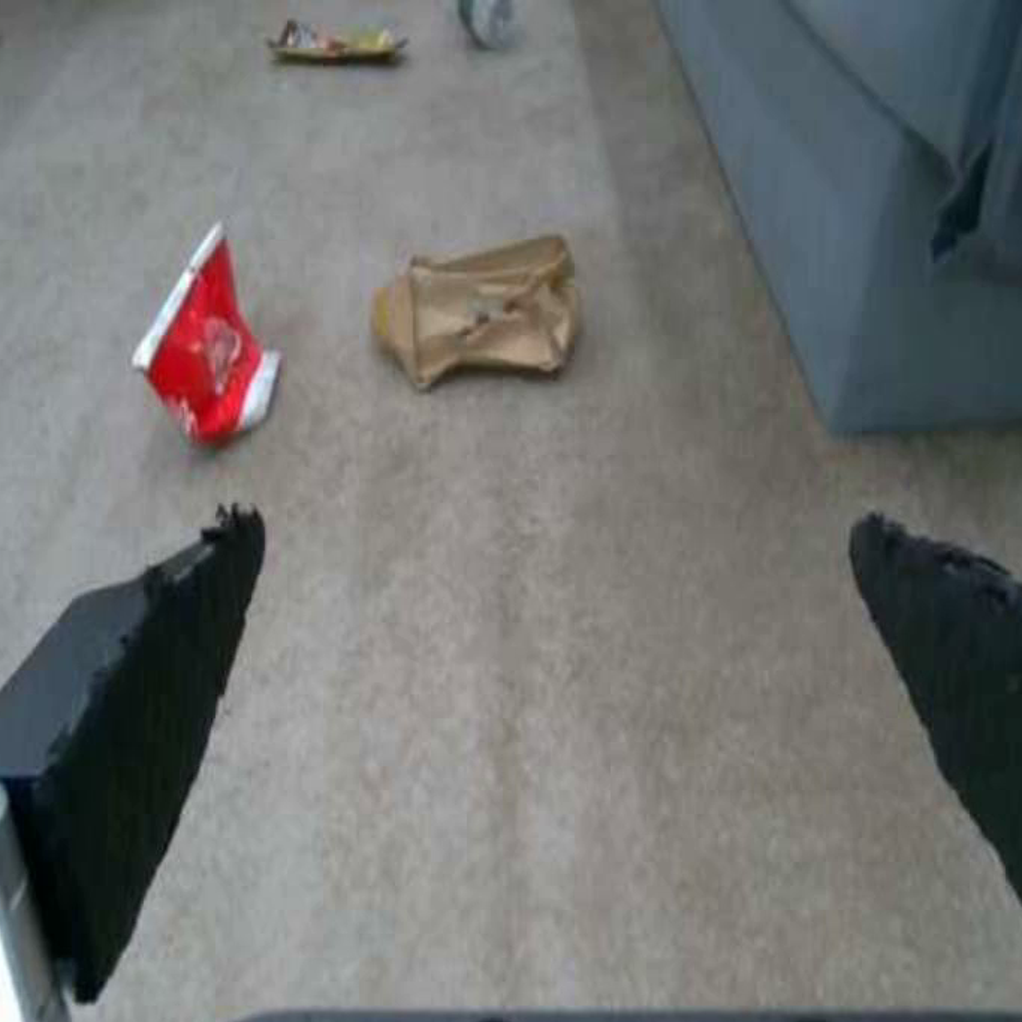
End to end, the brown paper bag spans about 171 mm.
